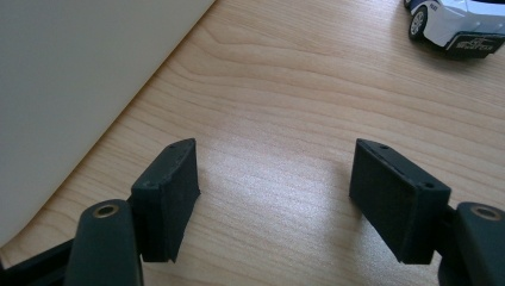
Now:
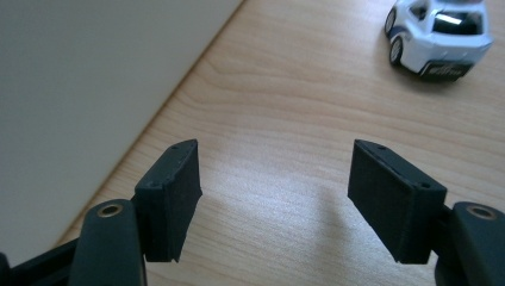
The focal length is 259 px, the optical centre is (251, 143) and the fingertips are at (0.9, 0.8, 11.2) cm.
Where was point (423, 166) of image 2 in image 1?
[444, 152]
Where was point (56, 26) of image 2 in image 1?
out of view
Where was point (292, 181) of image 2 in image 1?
[298, 164]
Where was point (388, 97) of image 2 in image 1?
[407, 74]
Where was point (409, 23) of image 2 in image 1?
out of view
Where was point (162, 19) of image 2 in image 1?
out of view
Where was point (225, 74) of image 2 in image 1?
[225, 43]
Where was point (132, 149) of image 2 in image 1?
[117, 123]
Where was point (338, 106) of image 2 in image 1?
[351, 83]
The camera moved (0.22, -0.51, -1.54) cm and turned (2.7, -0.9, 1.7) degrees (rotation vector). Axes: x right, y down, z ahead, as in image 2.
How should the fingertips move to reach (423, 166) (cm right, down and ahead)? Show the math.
In image 1: (444, 152)
Lens distortion: small
Without the rotation = (444, 152) rotated by (-2.7, 0.9, -1.7) degrees = (451, 159)
Shift in x = 451 - 423 = 28 px
Pixels from centre = 451 - 251 = 200 px
Depth = (focal length · move right - pixels from centre · move ahead) / shift = (259 · 0.22 - 200 · (-1.54)) / 28 = (56.98 - (-308)) / 28 = 364.98 / 28 = 13.0 cm
Right of the camera = (x - centre x) · depth / focal length = (423 - 251) · 13.0 / 259 = 8.6 cm
Down from the camera = (y - centre y) · depth / focal length = (166 - 143) · 13.0 / 259 = 1.2 cm
Offset = (right, down, depth) - fingertips = (8.6, 1.2, 13.0) - (0.9, 0.8, 11.2) = (7.7, 0.4, 1.8) cm
Between the fingers? no
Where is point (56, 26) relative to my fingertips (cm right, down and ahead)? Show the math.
In image 1: out of view, so can't triangulate
Depth ≈ 8.5 cm
Right of the camera = (x - centre x) · depth / focal length = (56 - 251) · 8.5 / 259 = -6.4 cm
Down from the camera = (y - centre y) · depth / focal length = (26 - 143) · 8.5 / 259 = -3.8 cm
Offset = (right, down, depth) - fingertips = (-6.4, -3.8, 8.5) - (0.9, 0.8, 11.2) = (-7.3, -4.6, -2.7) cm
Between the fingers? no
